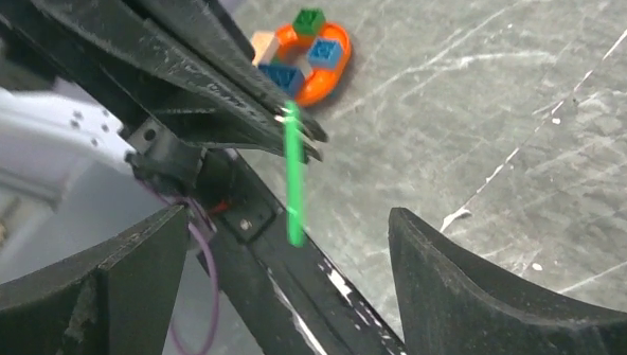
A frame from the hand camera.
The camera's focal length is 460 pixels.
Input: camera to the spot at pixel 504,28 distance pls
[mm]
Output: From where the picture was taken, the spot at pixel 504,28 is about 505 millimeters away.
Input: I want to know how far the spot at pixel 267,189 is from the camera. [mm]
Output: From where the picture was taken, the spot at pixel 267,189 is about 581 millimeters away.
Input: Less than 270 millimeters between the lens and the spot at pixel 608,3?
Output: No.
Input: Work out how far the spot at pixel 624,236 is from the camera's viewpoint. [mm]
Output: The distance from the camera to the spot at pixel 624,236 is 387 millimeters.
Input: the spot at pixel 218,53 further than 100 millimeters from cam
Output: Yes.
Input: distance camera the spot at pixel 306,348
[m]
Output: Measured from the camera, the spot at pixel 306,348 is 0.477 meters away.
